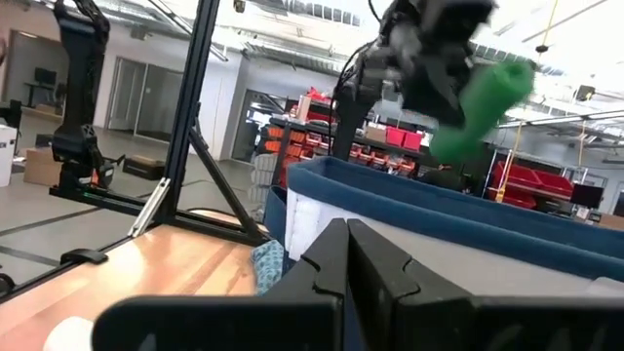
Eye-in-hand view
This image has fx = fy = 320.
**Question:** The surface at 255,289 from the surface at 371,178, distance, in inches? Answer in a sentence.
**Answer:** That's roughly 12 inches.

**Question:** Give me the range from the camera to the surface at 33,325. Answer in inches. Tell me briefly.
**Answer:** Somewhere near 14 inches.

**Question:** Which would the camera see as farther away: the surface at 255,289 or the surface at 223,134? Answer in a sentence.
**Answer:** That's the surface at 223,134.

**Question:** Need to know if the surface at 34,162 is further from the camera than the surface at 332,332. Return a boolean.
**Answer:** True

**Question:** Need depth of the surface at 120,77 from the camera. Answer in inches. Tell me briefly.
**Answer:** 192 inches, roughly.

